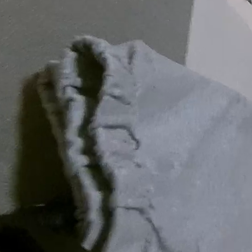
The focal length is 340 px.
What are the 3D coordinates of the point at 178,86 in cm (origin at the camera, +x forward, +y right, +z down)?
(18.9, 2.9, -2.2)

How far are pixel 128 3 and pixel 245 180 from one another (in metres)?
0.150

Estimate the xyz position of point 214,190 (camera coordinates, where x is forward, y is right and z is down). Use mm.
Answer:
(208, 55, 41)

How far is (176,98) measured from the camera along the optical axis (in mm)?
187

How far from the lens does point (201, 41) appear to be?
24.6cm

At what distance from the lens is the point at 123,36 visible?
7.20 inches

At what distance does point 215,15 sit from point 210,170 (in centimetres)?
14.0

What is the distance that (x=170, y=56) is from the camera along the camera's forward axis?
21.2 cm

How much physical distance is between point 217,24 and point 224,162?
124 millimetres

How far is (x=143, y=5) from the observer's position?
20.1cm

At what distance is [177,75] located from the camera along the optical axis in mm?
189

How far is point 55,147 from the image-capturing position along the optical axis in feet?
0.465

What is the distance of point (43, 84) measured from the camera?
0.131 meters

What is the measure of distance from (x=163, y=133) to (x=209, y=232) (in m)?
0.070

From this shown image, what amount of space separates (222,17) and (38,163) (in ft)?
0.728

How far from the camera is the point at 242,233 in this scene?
0.733 ft

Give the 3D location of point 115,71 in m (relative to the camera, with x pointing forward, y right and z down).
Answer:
(0.124, -0.004, -0.020)

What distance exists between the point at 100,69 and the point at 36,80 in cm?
3.0
